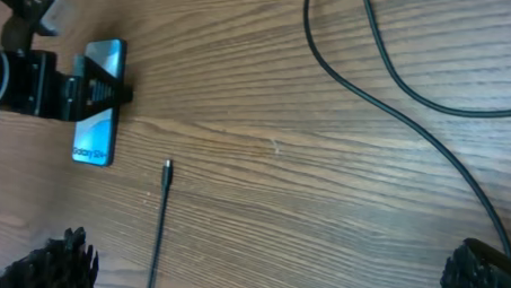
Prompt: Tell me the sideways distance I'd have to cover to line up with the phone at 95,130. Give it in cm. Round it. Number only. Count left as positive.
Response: +23

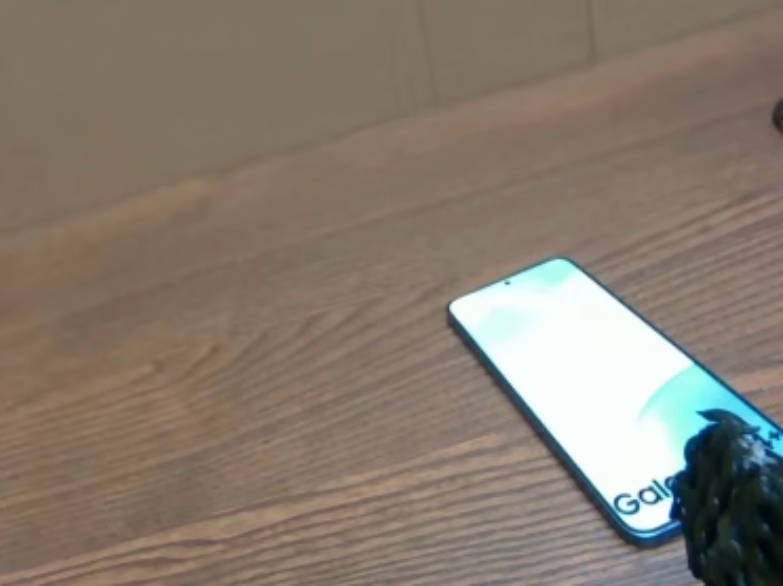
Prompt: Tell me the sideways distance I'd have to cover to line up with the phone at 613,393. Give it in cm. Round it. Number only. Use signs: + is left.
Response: -13

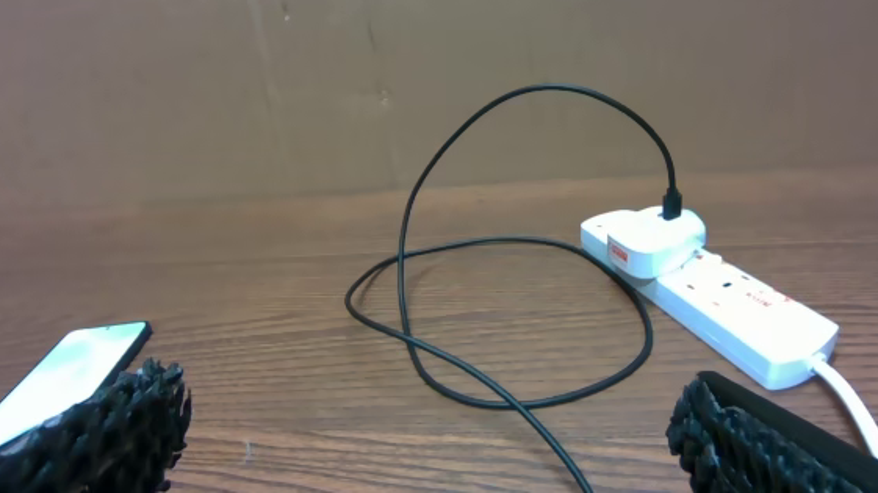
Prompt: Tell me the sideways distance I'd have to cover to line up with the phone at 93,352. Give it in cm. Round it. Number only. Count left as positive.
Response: +28

